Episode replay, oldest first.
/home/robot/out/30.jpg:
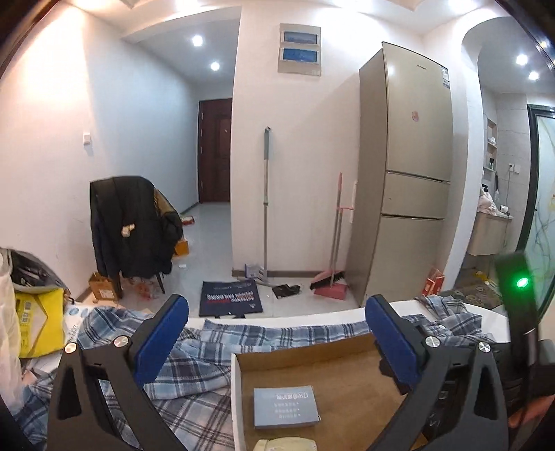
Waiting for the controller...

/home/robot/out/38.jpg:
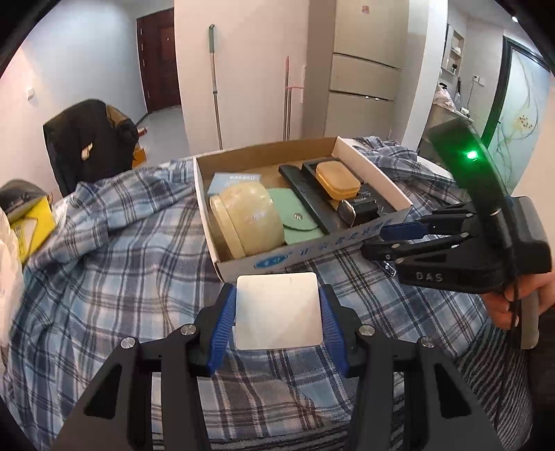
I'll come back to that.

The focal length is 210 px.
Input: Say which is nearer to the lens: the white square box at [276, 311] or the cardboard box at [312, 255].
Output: The white square box
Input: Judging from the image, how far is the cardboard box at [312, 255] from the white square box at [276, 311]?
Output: 0.106 metres
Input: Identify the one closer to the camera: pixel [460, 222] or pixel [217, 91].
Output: Pixel [460, 222]
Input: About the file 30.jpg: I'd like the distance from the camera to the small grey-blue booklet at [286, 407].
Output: 0.163 metres
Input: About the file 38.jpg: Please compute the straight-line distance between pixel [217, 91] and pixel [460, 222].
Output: 1.624 metres
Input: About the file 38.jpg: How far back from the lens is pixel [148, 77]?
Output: 2.577 metres
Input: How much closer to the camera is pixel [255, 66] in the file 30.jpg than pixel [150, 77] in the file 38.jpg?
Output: 1.370 metres
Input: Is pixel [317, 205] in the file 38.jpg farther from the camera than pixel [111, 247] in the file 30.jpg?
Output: No
